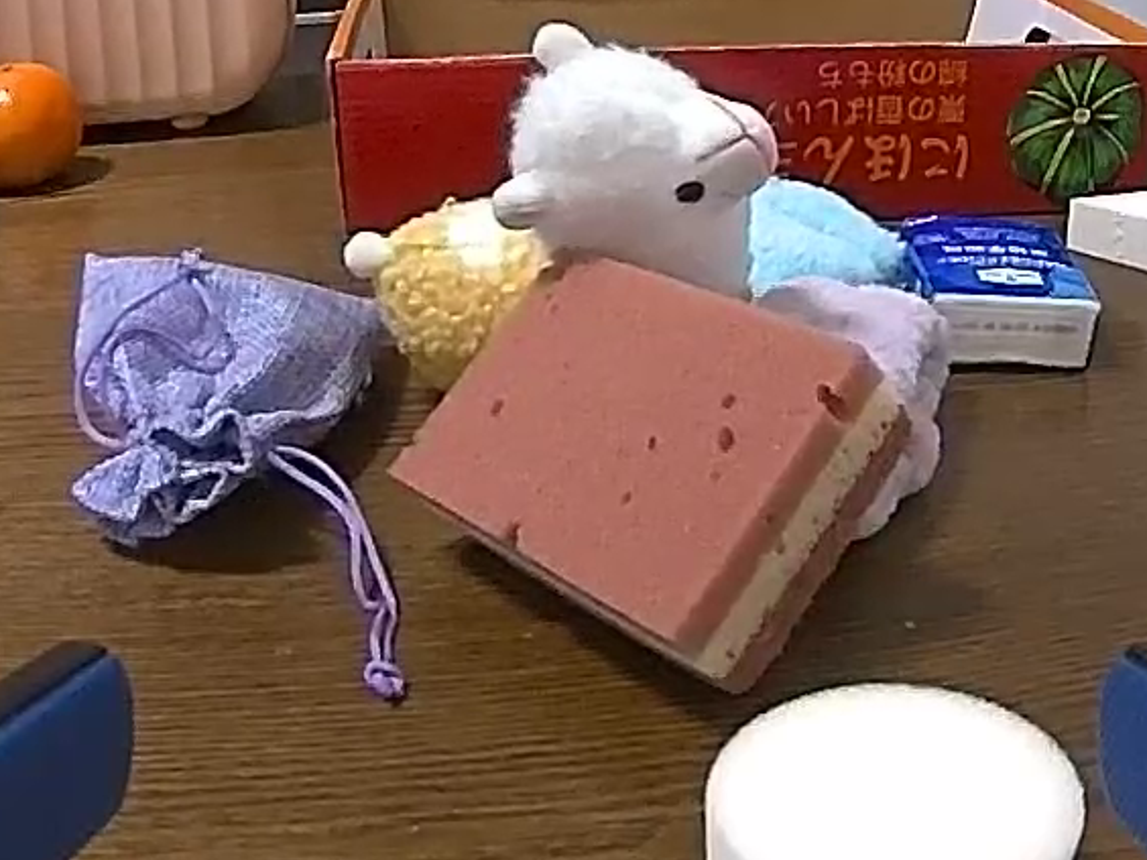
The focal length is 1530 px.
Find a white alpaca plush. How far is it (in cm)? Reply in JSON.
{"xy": [633, 165], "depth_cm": 34.5}
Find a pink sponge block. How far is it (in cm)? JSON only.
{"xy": [668, 450], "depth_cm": 30.6}
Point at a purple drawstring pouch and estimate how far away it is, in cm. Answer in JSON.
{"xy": [216, 366], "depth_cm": 38.7}
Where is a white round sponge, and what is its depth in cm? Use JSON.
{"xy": [893, 836], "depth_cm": 21.4}
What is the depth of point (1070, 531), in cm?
36.1
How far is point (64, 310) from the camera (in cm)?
50.8
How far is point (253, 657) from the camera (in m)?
0.315
